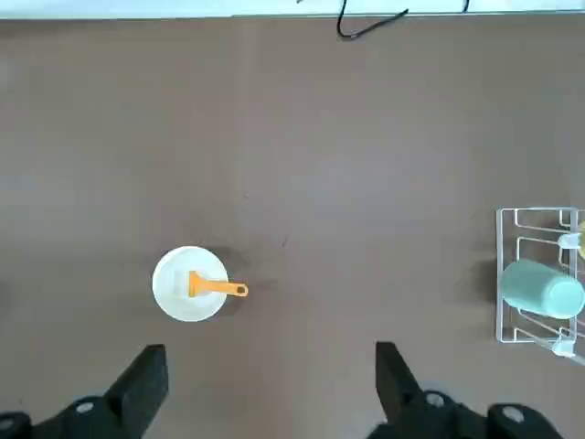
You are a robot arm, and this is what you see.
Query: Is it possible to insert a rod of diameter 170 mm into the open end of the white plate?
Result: no
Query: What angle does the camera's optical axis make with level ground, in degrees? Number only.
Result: 88
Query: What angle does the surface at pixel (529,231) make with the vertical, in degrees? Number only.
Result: 88
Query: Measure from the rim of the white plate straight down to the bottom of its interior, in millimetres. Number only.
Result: 40
